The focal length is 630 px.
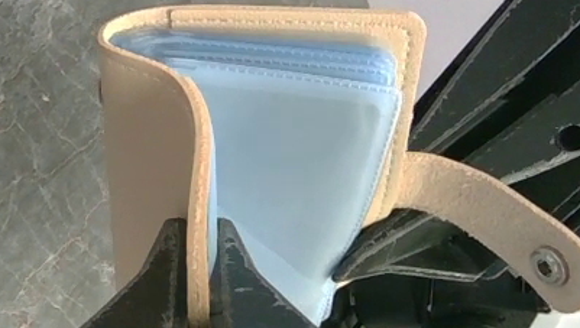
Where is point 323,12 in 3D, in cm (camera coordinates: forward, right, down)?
(14.4, 0.7, -3.5)

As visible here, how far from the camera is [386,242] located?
18.5 centimetres

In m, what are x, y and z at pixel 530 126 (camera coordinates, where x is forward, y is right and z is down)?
(0.197, 0.071, -0.011)

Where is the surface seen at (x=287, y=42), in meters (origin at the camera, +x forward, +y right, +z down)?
(0.143, -0.001, -0.028)

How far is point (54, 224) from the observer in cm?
28.7

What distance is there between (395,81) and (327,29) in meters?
0.021

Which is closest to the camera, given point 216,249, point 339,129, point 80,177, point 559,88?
point 216,249

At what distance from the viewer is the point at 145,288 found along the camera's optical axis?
0.097 metres

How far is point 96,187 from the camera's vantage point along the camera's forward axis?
0.313m

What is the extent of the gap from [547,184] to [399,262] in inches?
2.19

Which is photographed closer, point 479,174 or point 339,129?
point 339,129

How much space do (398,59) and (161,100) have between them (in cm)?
5.6

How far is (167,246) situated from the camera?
11.8 cm

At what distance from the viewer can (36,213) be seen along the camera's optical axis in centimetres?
27.8

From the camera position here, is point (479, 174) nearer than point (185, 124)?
No

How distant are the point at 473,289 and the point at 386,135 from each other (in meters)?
0.333

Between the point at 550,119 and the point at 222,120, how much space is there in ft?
0.346

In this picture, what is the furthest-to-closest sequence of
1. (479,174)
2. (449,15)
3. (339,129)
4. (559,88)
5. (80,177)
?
(449,15) → (80,177) → (559,88) → (479,174) → (339,129)

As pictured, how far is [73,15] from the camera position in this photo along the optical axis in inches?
12.34

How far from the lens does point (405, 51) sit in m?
0.149

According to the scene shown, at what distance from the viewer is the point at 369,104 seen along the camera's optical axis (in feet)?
0.487

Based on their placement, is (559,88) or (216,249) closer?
(216,249)

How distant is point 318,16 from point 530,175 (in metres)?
0.090
